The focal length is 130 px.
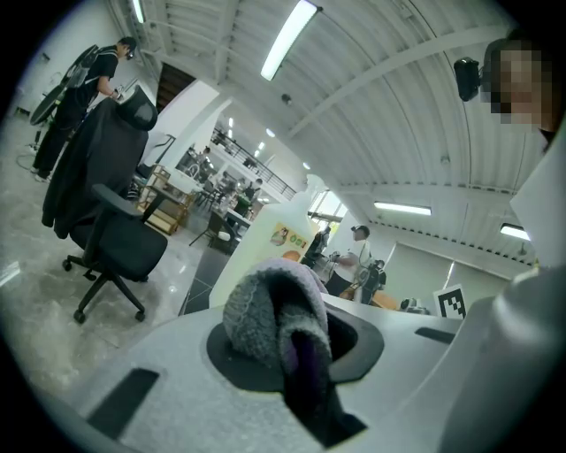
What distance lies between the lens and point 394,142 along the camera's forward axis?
1495mm

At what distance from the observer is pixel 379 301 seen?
2498 mm

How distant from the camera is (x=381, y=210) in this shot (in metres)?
3.337

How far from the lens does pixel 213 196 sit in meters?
3.580

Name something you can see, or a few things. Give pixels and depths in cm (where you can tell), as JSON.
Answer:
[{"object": "dispenser", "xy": [280, 233], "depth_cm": 20.5}, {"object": "cloth", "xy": [264, 309]}]

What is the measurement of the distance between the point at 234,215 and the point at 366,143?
261.2 centimetres

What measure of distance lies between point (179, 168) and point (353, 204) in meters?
4.724

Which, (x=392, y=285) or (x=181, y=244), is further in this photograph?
(x=392, y=285)

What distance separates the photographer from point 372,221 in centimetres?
430.2

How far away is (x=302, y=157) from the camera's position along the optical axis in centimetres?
288.7

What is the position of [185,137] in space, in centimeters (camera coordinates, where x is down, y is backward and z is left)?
(-160.3, -177.3, 184.7)

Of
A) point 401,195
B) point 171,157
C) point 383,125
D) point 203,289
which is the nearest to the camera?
point 203,289

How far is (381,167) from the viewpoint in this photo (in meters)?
2.105

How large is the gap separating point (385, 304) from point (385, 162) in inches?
122.44

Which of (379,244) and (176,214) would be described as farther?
(379,244)

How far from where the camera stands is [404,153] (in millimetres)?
1525

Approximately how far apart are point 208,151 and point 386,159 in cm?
513.0

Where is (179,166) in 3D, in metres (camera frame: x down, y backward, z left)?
(-1.339, -2.332, 2.427)
